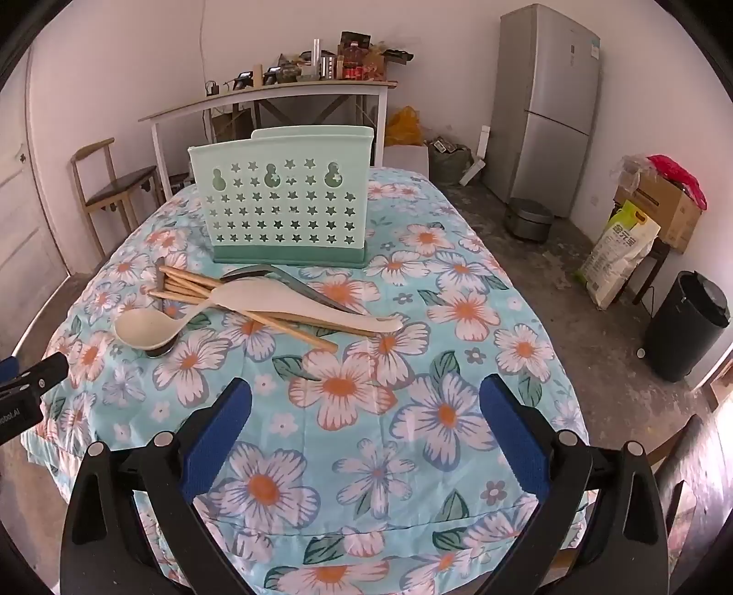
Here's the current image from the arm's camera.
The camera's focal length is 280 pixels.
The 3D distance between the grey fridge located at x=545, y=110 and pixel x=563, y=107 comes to 16.7 centimetres.
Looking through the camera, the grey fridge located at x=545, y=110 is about 123.7 centimetres away.
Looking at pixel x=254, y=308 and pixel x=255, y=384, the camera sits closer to pixel x=255, y=384.
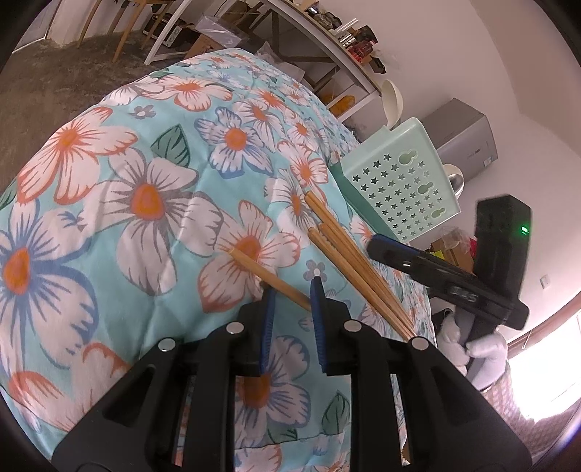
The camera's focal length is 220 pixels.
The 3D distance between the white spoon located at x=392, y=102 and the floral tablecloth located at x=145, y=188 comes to 28.6 centimetres.
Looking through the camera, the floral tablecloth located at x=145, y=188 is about 8.4 centimetres away.
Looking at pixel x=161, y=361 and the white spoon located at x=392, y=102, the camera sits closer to pixel x=161, y=361.
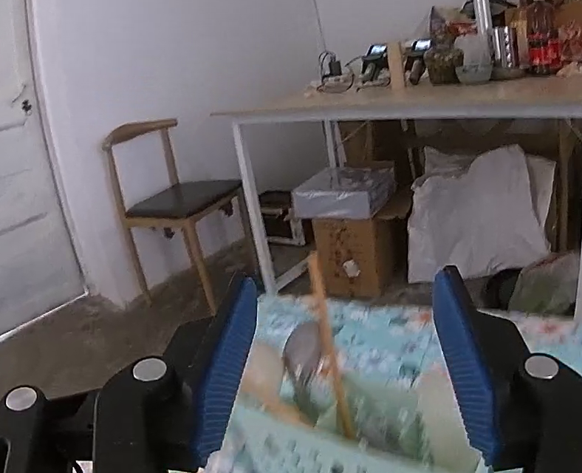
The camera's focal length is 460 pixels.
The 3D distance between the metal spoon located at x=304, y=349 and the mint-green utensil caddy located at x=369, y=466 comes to 13.6 centimetres.
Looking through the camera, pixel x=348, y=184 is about 158.1 centimetres away.
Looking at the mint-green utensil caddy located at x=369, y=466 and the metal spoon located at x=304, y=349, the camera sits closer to the mint-green utensil caddy.
